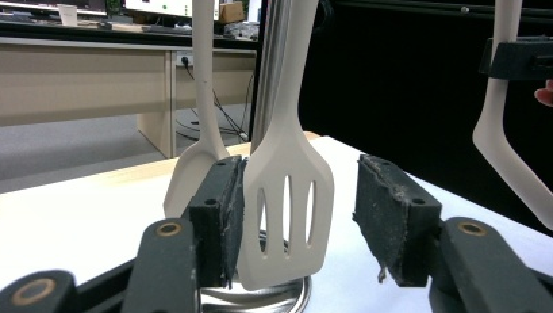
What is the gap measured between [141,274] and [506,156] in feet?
0.804

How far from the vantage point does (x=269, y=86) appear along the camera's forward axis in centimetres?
22.6

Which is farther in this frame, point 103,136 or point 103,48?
point 103,136

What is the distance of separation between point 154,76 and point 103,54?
25.2 centimetres

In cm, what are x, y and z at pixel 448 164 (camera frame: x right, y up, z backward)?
(66.4, -3.1, -112.8)

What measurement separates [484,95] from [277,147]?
43.65 inches

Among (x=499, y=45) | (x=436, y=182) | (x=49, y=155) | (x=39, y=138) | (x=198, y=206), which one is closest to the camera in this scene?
(x=198, y=206)

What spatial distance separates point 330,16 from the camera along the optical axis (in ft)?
4.155

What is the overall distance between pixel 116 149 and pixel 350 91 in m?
1.420

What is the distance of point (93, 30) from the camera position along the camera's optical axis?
910mm

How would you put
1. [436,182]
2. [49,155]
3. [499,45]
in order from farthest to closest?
[49,155], [436,182], [499,45]

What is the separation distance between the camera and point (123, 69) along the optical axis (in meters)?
1.419

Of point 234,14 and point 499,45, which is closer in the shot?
point 499,45

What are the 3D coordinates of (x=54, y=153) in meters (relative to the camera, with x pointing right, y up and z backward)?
(-1.257, 0.015, -1.652)

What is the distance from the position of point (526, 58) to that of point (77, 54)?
60.93 inches

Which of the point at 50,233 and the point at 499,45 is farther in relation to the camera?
the point at 50,233

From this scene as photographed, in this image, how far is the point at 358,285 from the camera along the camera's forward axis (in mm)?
334

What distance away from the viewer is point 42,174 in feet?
4.814

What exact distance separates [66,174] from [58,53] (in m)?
0.608

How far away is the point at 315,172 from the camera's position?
190 millimetres

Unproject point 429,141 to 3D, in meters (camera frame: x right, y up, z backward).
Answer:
(0.605, 0.059, -1.158)

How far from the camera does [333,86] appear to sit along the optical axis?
140.4 cm

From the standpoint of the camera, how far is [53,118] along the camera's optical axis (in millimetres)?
1319
